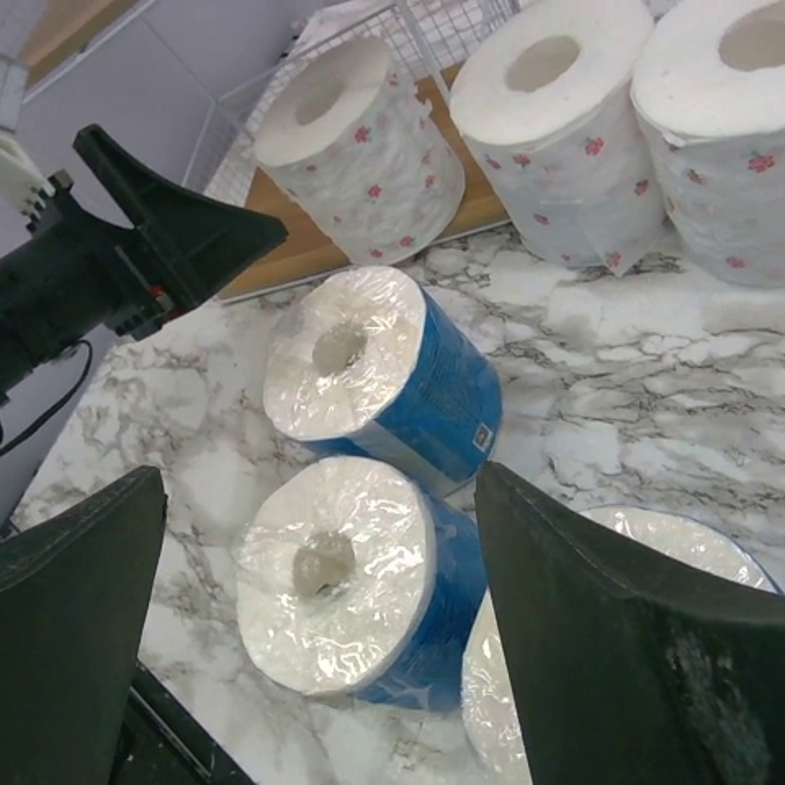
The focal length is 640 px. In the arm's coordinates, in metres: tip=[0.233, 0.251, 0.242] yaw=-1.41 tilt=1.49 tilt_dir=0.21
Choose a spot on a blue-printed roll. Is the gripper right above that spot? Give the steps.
Blue-printed roll: at (373, 375)
Where the gripper would land: (597, 661)
Error right in the picture: about -0.052 m
Error up in the picture: about 0.126 m
Picture right, in the arm's axes = (cos(yaw), sin(yaw)) = (cos(-1.41), sin(-1.41)) = (0.160, -0.987)
Picture up, in the arm's axes = (-sin(yaw), cos(yaw)) = (0.987, 0.160)
Move = error right * picture right + error up * picture up = -0.052 * (0.160, -0.987) + 0.126 * (0.987, 0.160) = (0.116, 0.071) m
New position = tip + move = (0.233, 0.251) + (0.116, 0.071) = (0.349, 0.322) m
Distance to move = sqrt(0.116^2 + 0.071^2) = 0.136 m
Lined up (within 0.02 m)? 0.136 >= 0.02, so no
